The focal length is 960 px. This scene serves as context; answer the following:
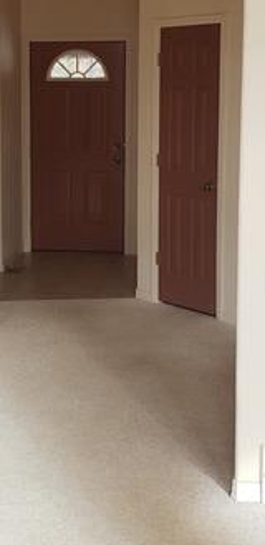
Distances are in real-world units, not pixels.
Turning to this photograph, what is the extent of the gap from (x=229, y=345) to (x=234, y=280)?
652 mm

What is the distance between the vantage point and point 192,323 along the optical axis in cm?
666

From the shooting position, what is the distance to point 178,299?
23.5 feet

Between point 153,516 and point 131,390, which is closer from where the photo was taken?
point 153,516

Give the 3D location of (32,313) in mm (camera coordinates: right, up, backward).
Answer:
(-711, -291, -6831)

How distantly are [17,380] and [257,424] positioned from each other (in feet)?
6.10

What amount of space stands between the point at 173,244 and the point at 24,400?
7.97ft

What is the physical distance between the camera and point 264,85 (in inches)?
144

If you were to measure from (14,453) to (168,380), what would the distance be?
4.31 ft

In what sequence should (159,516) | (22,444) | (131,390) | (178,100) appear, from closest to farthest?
(159,516) < (22,444) < (131,390) < (178,100)

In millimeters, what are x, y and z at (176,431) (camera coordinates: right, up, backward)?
(204, -748, -4652)

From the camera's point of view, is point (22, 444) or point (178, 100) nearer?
point (22, 444)

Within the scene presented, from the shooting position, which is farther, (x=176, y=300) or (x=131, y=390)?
(x=176, y=300)

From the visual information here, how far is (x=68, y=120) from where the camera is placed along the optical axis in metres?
9.04

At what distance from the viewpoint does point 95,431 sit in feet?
15.2

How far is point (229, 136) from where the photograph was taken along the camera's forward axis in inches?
261

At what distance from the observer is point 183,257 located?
7074mm

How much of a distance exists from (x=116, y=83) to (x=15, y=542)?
607 centimetres

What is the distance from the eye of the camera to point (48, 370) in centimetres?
555

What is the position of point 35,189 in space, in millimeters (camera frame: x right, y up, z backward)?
(-934, 799, -9222)

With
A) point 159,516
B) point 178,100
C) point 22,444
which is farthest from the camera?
point 178,100

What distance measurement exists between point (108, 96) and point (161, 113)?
78.2 inches

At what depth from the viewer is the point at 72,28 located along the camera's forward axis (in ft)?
29.0
